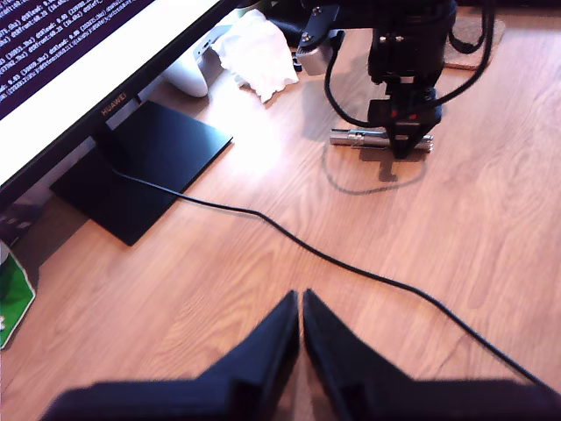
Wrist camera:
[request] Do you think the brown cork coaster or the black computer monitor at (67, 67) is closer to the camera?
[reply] the black computer monitor
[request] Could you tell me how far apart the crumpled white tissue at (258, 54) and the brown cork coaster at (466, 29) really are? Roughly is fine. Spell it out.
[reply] twenty-seven centimetres
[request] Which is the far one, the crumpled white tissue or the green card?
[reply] the crumpled white tissue
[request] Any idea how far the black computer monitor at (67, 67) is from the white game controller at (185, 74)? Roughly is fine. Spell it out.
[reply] twenty-one centimetres
